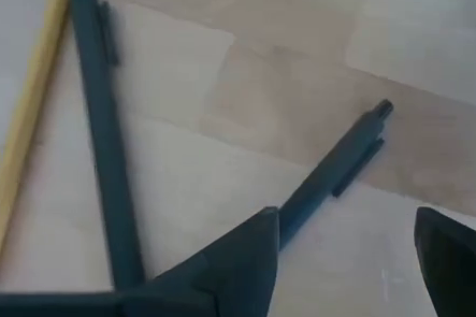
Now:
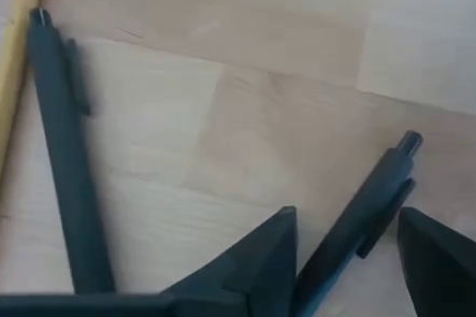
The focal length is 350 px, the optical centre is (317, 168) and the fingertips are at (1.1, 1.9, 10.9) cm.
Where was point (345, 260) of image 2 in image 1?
[321, 198]
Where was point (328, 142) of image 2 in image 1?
[315, 103]
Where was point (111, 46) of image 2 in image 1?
[139, 10]
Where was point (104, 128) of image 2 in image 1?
[130, 77]
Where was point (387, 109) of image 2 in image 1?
[367, 81]
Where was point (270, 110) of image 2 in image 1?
[270, 74]
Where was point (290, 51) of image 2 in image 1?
[292, 29]
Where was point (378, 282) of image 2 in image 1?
[349, 216]
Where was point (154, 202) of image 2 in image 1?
[169, 140]
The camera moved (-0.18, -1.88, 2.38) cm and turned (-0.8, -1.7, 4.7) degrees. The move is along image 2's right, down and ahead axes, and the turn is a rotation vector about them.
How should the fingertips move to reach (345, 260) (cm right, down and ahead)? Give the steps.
Same point in image 1: (321, 198)
Lens distortion: small
Corrected for the turn = (321, 198) rotated by (0.8, 1.7, -4.7) degrees = (334, 192)
Parallax in y = 192 − 260 = -68 px
Pixels from centre = 192 − 168 = 24 px
Depth = (focal length × move down − pixels from centre × move ahead) / parallax = (350 × (-1.88) − 24 × 2.38) / (-68) = (-658 − 57.12) / (-68) = -715.12 / (-68) = 10.5 cm
Right of the camera = (x − centre x) × depth / focal length = (345 − 317) × 10.5 / 350 = 0.8 cm
Down from the camera = (y − centre y) × depth / focal length = (260 − 168) × 10.5 / 350 = 2.8 cm
From the fingertips = (right, down, depth) − fingertips = (0.8, 2.8, 10.5) − (1.1, 1.9, 10.9) = (-0.3, 0.9, -0.4) cm
Is that point where the fingertips would close? yes
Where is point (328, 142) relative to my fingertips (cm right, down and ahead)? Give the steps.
Same point in image 1: (315, 103)
Lens distortion: small
Corrected for the turn = (315, 103) rotated by (0.8, 1.7, -4.7) degrees = (320, 98)
Parallax in y = 98 − 142 = -44 px
Pixels from centre = 98 − 168 = -70 px
Depth = (focal length × move down − pixels from centre × move ahead) / parallax = (350 × (-1.88) − (-70) × 2.38) / (-44) = (-658 − (-166.6)) / (-44) = -491.4 / (-44) = 11.2 cm
Right of the camera = (x − centre x) × depth / focal length = (328 − 317) × 11.2 / 350 = 0.4 cm
Down from the camera = (y − centre y) × depth / focal length = (142 − 168) × 11.2 / 350 = -0.8 cm
From the fingertips = (right, down, depth) − fingertips = (0.4, -0.8, 11.2) − (1.1, 1.9, 10.9) = (-0.7, -2.7, 0.3) cm
Is that point where the fingertips would close? no
